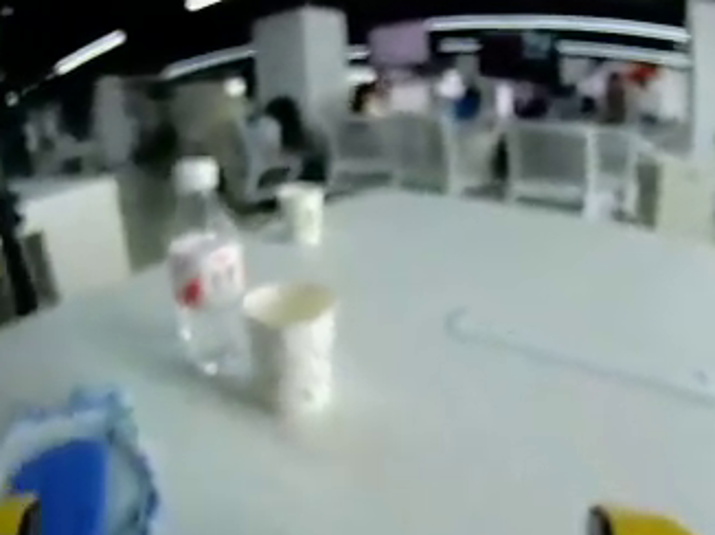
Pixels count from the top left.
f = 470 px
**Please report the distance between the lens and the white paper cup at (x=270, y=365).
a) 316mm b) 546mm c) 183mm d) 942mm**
a)

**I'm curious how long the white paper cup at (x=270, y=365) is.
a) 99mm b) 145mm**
a)

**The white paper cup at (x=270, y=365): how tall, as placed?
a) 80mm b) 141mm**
a)

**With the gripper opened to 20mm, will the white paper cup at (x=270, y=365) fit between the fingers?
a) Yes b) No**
b)

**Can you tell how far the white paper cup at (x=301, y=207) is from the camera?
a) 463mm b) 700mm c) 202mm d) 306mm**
b)

